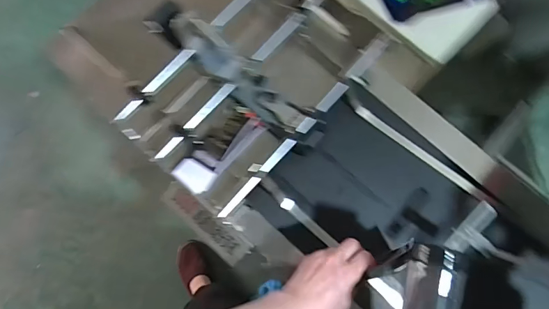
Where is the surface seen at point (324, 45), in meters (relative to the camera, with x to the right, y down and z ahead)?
(0.097, -0.212, 0.798)

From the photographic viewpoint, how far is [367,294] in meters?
0.66

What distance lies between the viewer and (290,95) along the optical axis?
84.7 cm

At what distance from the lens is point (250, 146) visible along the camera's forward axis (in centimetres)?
70.6

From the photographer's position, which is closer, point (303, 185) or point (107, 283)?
point (303, 185)

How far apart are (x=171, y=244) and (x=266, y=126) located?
2.470ft

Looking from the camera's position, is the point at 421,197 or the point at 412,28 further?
the point at 412,28

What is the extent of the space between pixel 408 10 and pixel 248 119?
473mm

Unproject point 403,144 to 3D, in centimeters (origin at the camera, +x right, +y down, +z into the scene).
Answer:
(22.9, -1.8, 72.6)

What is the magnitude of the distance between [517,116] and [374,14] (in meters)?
0.68

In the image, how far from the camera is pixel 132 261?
130.3 cm

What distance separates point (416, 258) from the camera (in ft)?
1.53

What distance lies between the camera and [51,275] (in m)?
1.30

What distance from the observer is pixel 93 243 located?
4.301ft

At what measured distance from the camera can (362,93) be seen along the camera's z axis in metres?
0.76

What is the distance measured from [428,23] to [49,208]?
126.4 centimetres

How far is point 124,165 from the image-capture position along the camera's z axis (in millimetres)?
1280

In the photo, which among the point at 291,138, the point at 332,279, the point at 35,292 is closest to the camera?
the point at 332,279

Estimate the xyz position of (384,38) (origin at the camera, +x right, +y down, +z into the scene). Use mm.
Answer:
(188, -199, 700)

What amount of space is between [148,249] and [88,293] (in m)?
0.23

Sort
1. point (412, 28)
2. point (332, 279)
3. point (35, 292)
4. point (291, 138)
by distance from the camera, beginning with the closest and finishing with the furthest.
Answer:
point (332, 279) → point (291, 138) → point (412, 28) → point (35, 292)
